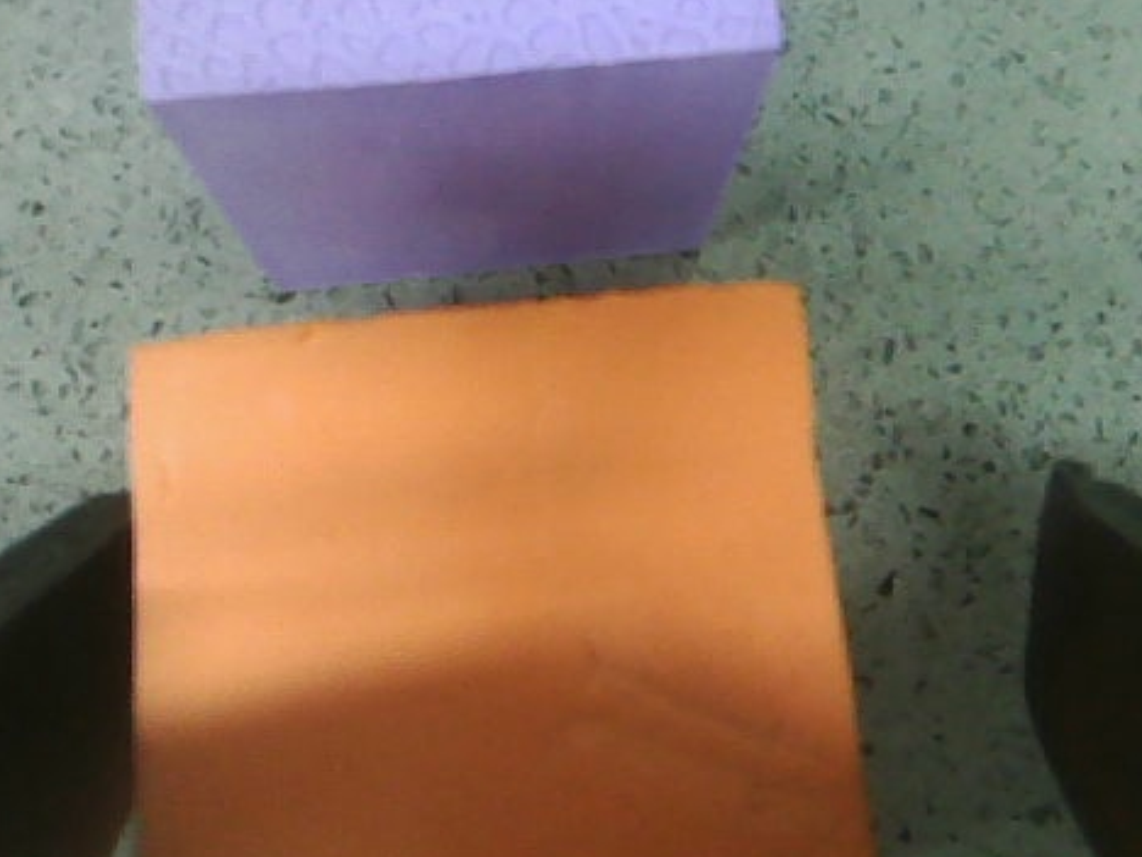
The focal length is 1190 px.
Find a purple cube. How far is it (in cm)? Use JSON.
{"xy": [462, 18], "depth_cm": 11.3}
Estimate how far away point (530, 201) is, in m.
0.14
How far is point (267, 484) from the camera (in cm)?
10.1
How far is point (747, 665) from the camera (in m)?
0.10
